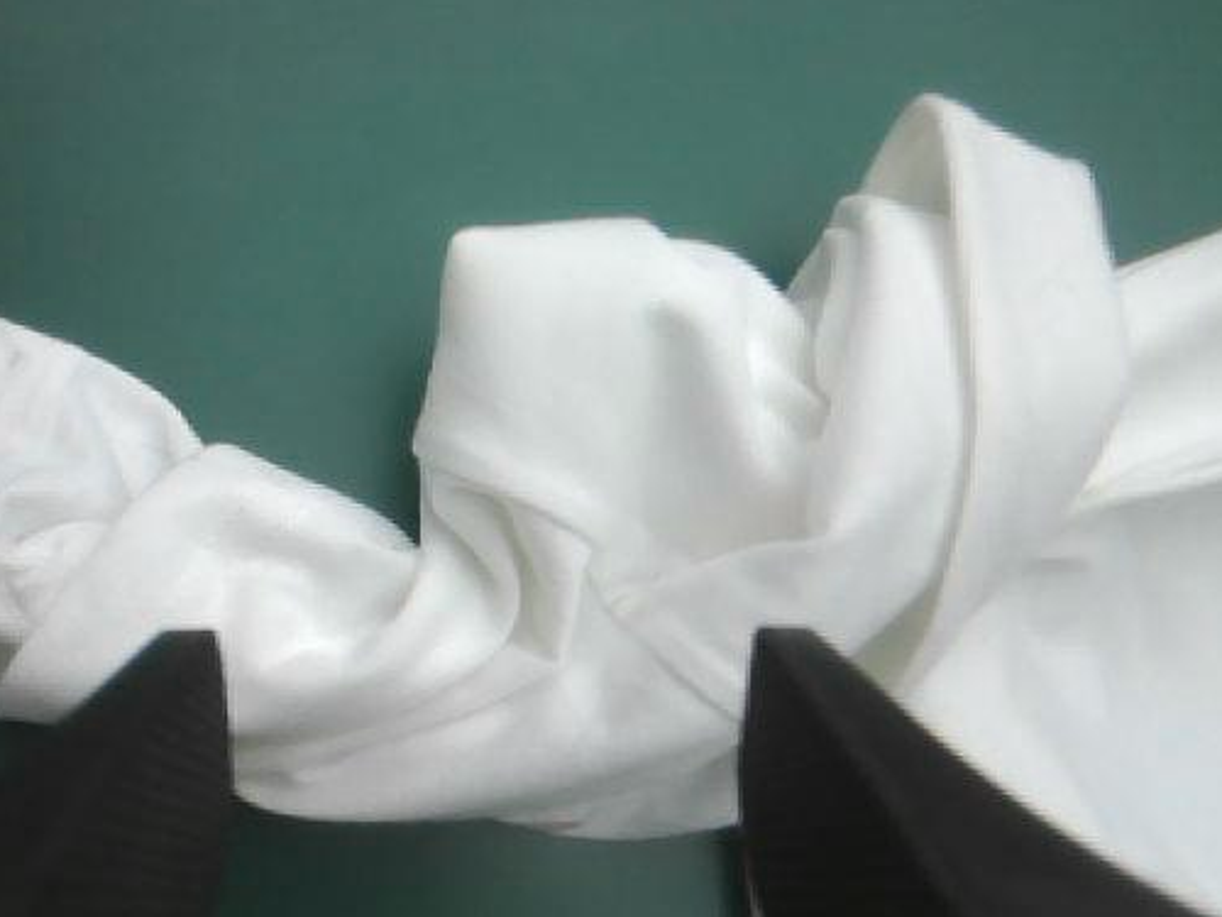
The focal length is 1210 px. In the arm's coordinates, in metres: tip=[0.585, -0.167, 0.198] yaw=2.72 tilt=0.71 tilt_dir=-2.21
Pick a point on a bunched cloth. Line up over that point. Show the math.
Bunched cloth: pixel (568, 531)
Where the gripper would land: (416, 744)
Offset right in the picture ≈ 0.024 m
Offset up in the picture ≈ 0.032 m
Picture right, in the arm's axes = (cos(yaw), sin(yaw)) = (cos(2.72), sin(2.72)) = (-0.912, 0.409)
Picture up, in the arm's axes = (-sin(yaw), cos(yaw)) = (-0.409, -0.912)
Move = offset right × picture right + offset up × picture up = 0.024 × (-0.912, 0.409) + 0.032 × (-0.409, -0.912) = (-0.035, -0.019) m
Target = tip + move = (0.585, -0.167) + (-0.035, -0.019) = (0.550, -0.186) m
Length of the move = √((-0.035)² + (-0.019)²) = 0.040 m
Already lined up (within 0.02 m)? 0.040 ≥ 0.02, so no
